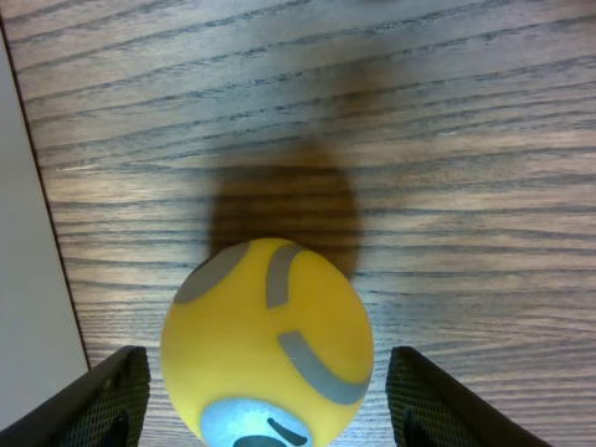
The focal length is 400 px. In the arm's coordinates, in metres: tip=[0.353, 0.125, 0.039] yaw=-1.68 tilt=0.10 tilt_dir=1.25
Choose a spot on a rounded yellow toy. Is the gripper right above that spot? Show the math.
Rounded yellow toy: at (268, 352)
Where the gripper would land: (260, 369)
Gap right in the picture ≈ 0.003 m
Gap up in the picture ≈ 0.011 m
Picture right, in the arm's axes = (cos(yaw), sin(yaw)) = (cos(-1.68), sin(-1.68)) = (-0.109, -0.994)
Picture up, in the arm's axes = (-sin(yaw), cos(yaw)) = (0.994, -0.109)
Move = gap right × picture right + gap up × picture up = 0.003 × (-0.109, -0.994) + 0.011 × (0.994, -0.109) = (0.011, -0.004) m
Goal = tip + move = (0.353, 0.125) + (0.011, -0.004) = (0.364, 0.121) m
Distance to move = √(0.011² + (-0.004)²) = 0.012 m
Lined up (within 0.02 m)? 0.012 < 0.02, so yes
